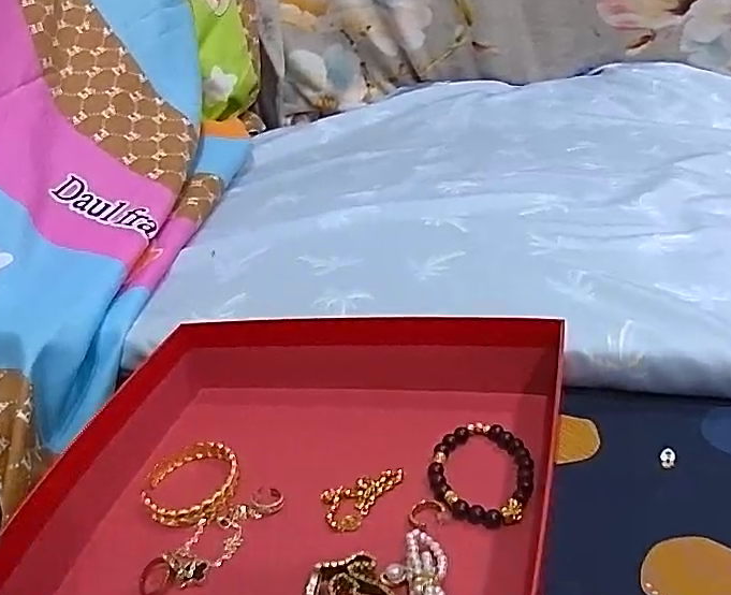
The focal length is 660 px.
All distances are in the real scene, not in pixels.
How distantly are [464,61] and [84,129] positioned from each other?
0.692m

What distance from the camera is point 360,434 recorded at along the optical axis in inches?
14.21

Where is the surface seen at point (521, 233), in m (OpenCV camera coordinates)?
(0.119, -0.052, 0.512)

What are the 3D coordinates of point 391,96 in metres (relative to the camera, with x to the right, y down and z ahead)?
(0.033, -0.346, 1.102)

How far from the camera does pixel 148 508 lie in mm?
328

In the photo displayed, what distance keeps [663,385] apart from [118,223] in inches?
17.71

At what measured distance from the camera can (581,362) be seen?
35.5cm

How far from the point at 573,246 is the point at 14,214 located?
1.490 ft

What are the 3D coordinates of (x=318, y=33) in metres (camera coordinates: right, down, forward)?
(-0.097, -0.476, 1.129)

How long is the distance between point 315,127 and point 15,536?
29.98 inches

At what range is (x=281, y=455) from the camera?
355mm

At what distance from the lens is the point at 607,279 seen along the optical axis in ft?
1.382

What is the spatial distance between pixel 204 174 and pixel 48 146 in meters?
0.177

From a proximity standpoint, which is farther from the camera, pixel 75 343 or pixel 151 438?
pixel 75 343

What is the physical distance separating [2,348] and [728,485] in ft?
1.518

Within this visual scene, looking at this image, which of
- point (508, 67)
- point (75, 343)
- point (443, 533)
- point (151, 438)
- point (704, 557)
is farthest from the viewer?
point (508, 67)

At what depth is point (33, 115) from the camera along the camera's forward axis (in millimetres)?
575

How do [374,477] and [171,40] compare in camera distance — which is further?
[171,40]

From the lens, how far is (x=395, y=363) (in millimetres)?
384

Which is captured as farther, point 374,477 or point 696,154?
point 696,154

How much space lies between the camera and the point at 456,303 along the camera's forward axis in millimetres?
419

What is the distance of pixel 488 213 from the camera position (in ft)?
1.847

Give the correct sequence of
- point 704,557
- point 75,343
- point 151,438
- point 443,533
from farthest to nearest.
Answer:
point 75,343 > point 151,438 > point 443,533 > point 704,557
